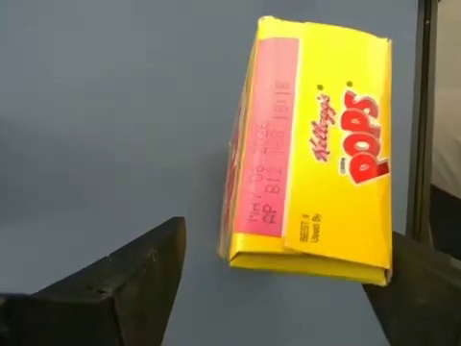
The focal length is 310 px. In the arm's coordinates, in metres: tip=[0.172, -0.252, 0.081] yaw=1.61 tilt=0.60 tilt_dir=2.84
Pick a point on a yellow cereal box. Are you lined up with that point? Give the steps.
Yellow cereal box: pixel (307, 225)
Going straight down, the gripper lands at: (269, 230)
Gap right in the picture: about -0.002 m
Gap up in the picture: about -0.001 m
Picture right, in the arm's axes = (cos(yaw), sin(yaw)) = (cos(1.61), sin(1.61)) = (-0.039, 0.999)
Picture up, in the arm's axes = (-sin(yaw), cos(yaw)) = (-0.999, -0.039)
Move = gap right * picture right + gap up * picture up = -0.002 * (-0.039, 0.999) + (-0.001) * (-0.999, -0.039) = (0.001, -0.002) m
New position = tip + move = (0.172, -0.252) + (0.001, -0.002) = (0.173, -0.254) m
Length of the move = sqrt(0.001^2 + (-0.002)^2) = 0.002 m
Lined up (within 0.02 m)? 0.002 < 0.02, so yes
